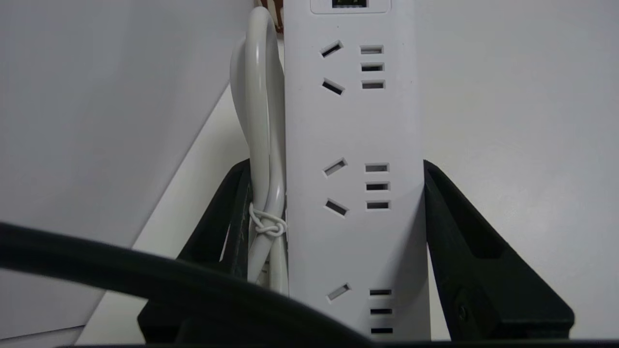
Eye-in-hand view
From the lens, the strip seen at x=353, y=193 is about 4 inches away.
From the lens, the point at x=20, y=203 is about 7 inches away.
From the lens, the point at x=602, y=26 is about 11 inches away.
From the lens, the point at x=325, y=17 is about 4 inches away.
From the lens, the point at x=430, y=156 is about 10 inches away.
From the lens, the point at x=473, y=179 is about 10 inches away.
